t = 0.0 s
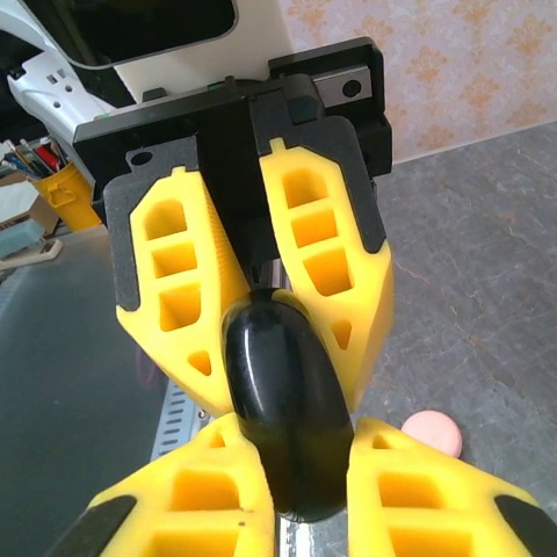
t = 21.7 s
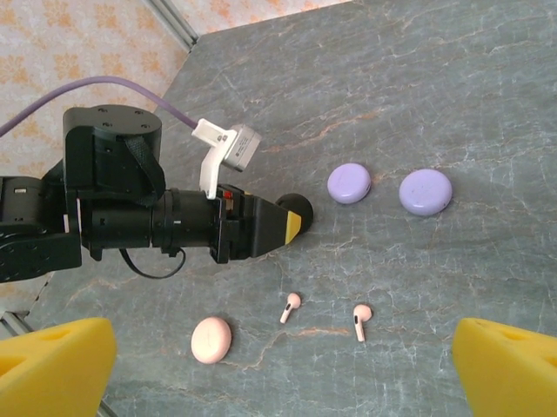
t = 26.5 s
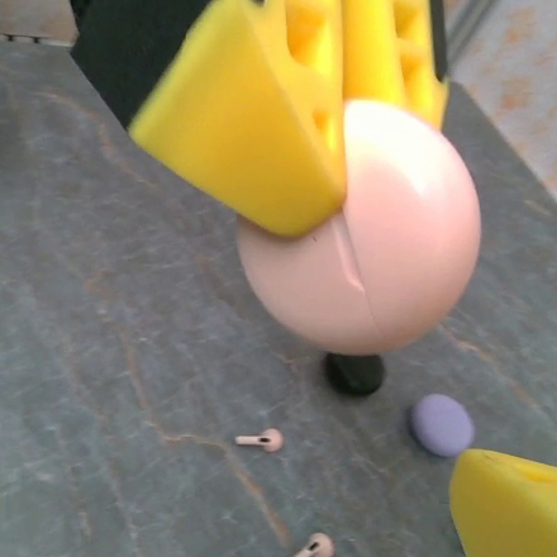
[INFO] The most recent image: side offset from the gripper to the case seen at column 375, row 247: right: 26 millimeters
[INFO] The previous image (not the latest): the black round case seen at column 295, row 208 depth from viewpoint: 385 millimeters
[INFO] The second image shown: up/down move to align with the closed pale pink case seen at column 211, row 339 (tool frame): down: 223 millimeters
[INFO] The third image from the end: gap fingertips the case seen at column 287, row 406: 19 millimeters
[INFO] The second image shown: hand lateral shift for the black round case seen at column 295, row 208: right: 16 millimeters
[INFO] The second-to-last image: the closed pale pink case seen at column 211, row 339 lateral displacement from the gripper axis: left: 78 millimeters
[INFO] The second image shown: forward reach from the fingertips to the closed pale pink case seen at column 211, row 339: 202 millimeters
